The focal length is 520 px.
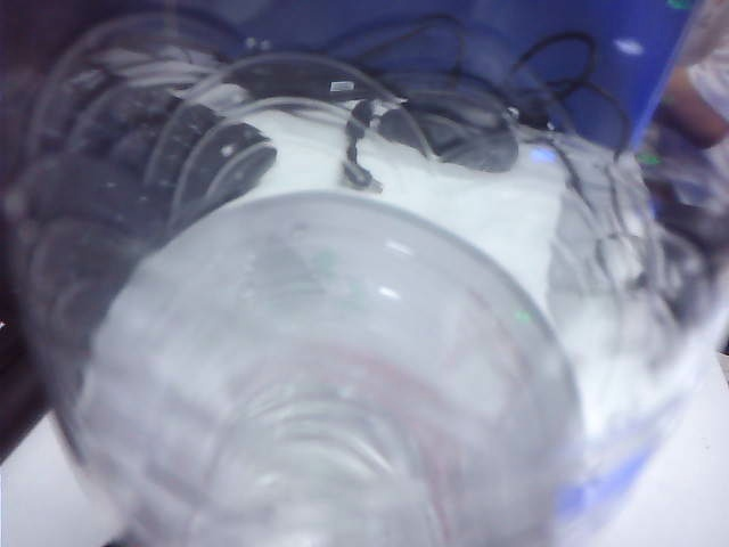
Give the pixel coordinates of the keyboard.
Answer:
(171, 160)

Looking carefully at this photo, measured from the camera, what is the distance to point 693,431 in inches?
11.30

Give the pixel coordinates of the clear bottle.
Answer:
(342,377)

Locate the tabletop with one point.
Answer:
[457,215]
